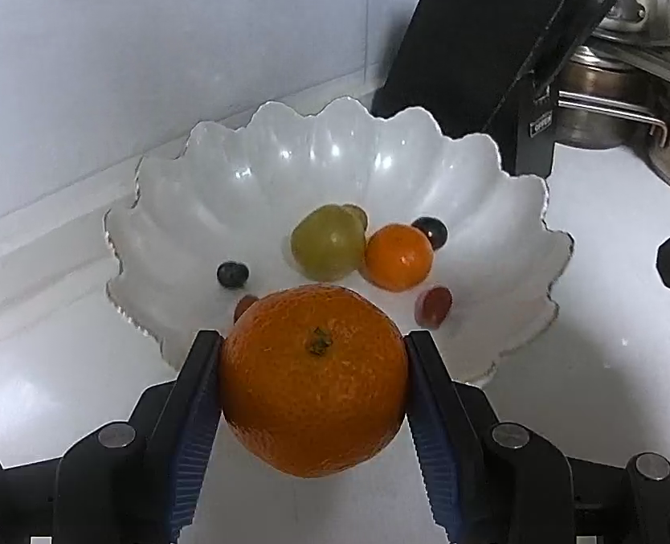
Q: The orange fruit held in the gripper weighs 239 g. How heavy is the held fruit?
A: 239 g
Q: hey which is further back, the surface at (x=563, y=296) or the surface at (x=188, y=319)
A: Looks like the surface at (x=563, y=296).
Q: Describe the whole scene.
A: A black gripper holds an orange citrus fruit near a wavy-edged white bowl on a white counter. Inside the bowl are a yellow-green fruit, a smaller orange one and some small dark and reddish fruits. A black object and metal pots stand behind it, next to a pale wall.
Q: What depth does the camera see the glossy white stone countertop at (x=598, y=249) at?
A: Around 0.372 m.
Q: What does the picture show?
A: A gripper holds an orange citrus fruit in front of a scalloped white bowl containing several small fruits.
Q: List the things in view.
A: Gripper, orange fruit, white bowl, small fruits, black stand, metal pots, countertop
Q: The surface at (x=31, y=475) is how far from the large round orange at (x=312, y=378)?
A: It's about 0.057 m.
